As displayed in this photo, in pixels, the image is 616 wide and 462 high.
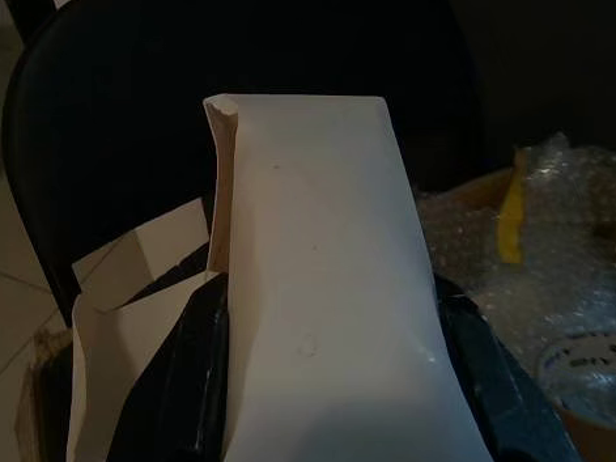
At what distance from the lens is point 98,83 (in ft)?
1.230

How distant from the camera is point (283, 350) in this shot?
0.070 metres

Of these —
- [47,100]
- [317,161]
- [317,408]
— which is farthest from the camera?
[47,100]

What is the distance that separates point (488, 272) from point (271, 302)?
32.5cm

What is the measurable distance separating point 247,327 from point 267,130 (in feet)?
0.136

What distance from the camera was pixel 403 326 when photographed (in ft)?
0.239

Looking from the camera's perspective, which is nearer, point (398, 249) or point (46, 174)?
point (398, 249)

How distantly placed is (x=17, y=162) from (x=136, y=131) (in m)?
0.085

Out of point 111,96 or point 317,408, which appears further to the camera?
point 111,96

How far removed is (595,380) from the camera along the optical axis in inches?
12.38

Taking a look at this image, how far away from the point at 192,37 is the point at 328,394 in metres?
0.386

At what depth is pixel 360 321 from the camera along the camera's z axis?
0.073 m

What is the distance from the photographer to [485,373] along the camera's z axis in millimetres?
72

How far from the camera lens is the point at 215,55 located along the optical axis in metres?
0.411

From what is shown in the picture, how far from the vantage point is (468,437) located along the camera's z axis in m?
0.065

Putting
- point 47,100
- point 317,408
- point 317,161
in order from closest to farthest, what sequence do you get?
point 317,408, point 317,161, point 47,100

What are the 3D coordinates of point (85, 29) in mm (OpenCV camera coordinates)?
(-159, -144, 371)

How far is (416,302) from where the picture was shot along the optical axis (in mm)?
76

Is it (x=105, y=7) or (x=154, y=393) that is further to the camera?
(x=105, y=7)

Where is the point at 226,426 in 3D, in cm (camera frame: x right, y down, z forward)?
(-1.0, 2.5, 6.8)

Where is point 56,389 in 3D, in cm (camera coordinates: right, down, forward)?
(-14.5, 9.2, 30.4)
